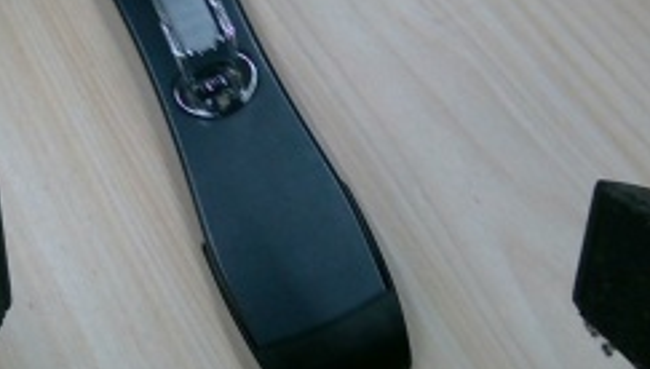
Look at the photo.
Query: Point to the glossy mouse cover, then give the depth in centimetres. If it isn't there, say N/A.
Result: N/A
